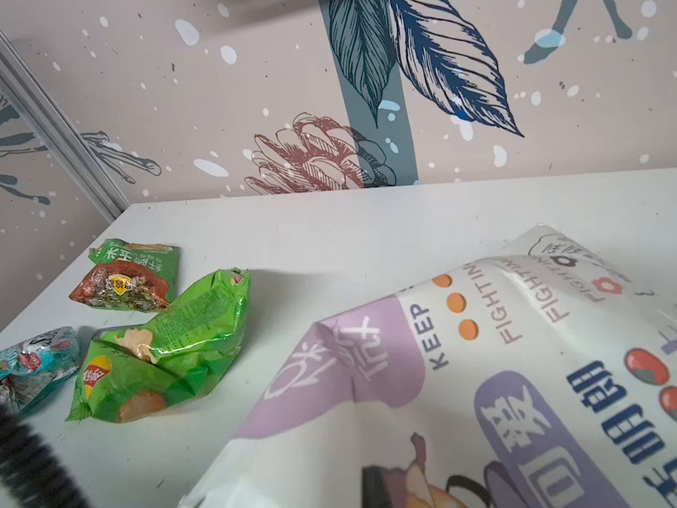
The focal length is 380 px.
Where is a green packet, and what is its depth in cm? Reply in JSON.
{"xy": [160, 364], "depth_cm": 36.0}
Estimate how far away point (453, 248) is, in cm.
44.4
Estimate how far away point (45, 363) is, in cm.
41.2
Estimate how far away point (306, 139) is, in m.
0.580
